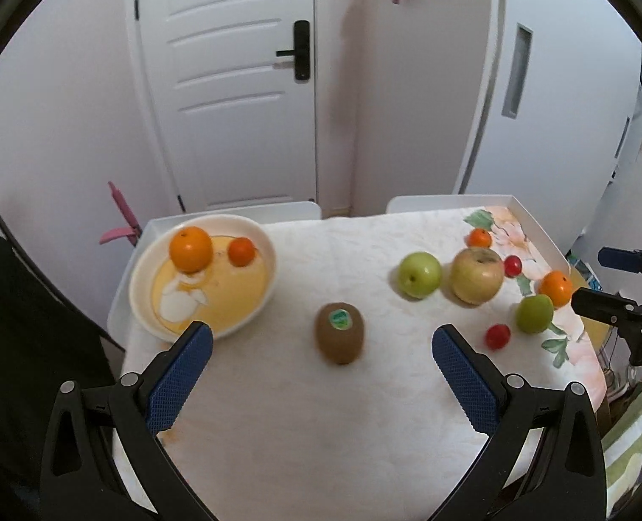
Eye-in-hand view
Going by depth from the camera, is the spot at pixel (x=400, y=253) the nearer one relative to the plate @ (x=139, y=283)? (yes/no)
No.

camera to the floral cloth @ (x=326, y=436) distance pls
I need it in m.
0.198 metres.

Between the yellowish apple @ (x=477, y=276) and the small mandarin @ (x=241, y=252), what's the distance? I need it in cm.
27.7 centimetres.

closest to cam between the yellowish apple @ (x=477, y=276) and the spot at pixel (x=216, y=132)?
The yellowish apple @ (x=477, y=276).

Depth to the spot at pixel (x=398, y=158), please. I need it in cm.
72.1 centimetres.

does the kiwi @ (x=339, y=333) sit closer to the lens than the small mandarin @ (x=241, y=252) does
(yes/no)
Yes.

